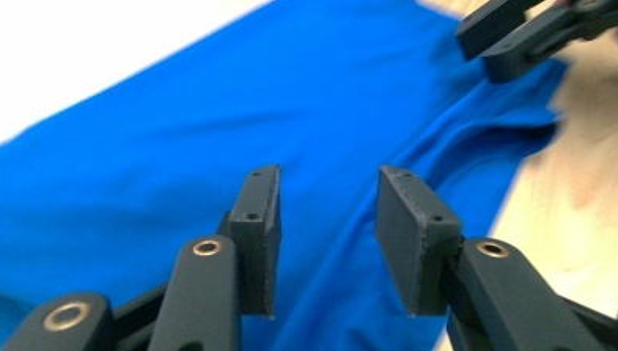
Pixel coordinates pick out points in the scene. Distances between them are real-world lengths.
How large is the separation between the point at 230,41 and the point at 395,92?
11.9 centimetres

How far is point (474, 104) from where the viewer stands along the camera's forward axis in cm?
21.1

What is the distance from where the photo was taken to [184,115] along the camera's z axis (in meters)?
0.190

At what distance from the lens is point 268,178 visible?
0.312 feet

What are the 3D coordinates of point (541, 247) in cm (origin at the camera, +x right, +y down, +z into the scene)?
(11.0, 3.4, 16.4)

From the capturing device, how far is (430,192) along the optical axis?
87 millimetres

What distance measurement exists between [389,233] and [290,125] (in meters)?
0.114

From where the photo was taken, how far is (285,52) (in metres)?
0.234

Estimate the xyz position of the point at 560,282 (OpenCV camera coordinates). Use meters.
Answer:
(0.112, 0.048, 0.154)

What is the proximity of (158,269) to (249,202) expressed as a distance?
0.080 meters

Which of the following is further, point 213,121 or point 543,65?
point 543,65

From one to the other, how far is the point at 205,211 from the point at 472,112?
16.5cm

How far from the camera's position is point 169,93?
0.199 metres

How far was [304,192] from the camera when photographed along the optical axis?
16.8 cm

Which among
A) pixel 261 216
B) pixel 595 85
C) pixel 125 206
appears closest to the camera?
pixel 261 216

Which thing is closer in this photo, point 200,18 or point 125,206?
point 125,206

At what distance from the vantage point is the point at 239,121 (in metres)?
0.191

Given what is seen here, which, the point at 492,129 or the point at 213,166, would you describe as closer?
the point at 213,166

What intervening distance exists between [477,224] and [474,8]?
22.4 cm

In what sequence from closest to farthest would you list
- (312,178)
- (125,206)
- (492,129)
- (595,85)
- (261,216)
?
1. (261,216)
2. (125,206)
3. (312,178)
4. (492,129)
5. (595,85)

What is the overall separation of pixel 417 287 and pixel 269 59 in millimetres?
191

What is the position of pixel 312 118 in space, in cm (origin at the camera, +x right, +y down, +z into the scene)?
(0.2, -3.3, 19.8)

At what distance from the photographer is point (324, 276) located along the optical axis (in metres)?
0.145
